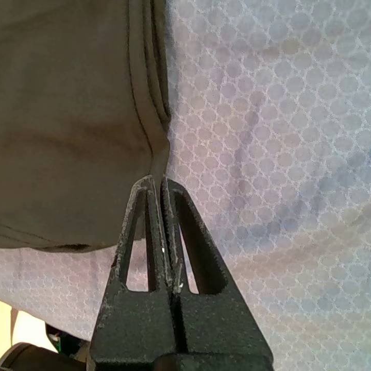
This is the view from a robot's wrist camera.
So how far away from us is the spot at 128,36 in this picture?
=> About 0.148 metres.
So how far away from us is the spot at 83,85 in this picture?
=> About 0.161 metres.
What depth would a depth sensor at the camera report for the spot at 179,104?
=> About 0.161 metres.
How far do you reckon the spot at 356,191 is from the spot at 179,104?
=> About 0.087 metres.
Please tell me the depth of the spot at 356,191 as seen from the camera.
=> About 0.154 metres.
How far apart, point to point, are the spot at 259,223 and the spot at 128,36?
=> About 0.108 metres.
